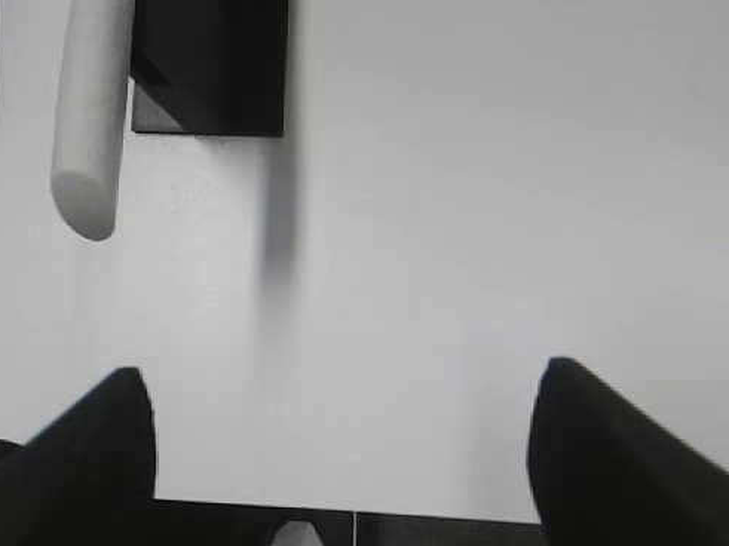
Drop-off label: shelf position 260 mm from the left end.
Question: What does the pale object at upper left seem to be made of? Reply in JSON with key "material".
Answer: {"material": "foam"}

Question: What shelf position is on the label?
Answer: The label gives a shelf position of 260 mm.

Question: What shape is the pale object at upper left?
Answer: It is a long cylinder.

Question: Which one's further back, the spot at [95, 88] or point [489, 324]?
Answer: Point [489, 324]

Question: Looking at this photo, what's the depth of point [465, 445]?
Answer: Roughly 362mm

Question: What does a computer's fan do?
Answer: It moves air to keep the computer's parts cool.

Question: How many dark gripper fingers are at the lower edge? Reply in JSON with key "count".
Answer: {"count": 2}

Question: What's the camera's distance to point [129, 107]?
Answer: Roughly 381mm

